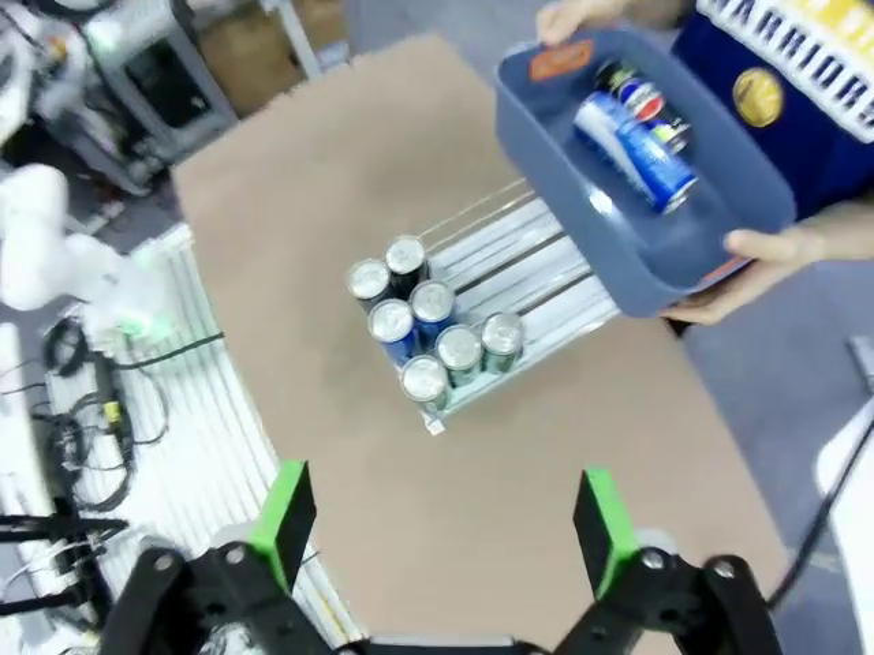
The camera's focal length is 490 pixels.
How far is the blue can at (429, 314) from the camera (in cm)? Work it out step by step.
Real span: about 4.5 cm
Edges: (415, 318), (454, 309)
Span in the image = sqrt((454 - 415)^2 + (318 - 309)^2) = 40 px
Depth = focal length * real span / span in the image = 490 * 4.5 / 40 = 55.1 cm
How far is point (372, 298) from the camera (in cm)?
59.5
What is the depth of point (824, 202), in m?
0.402
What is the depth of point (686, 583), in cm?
8.6
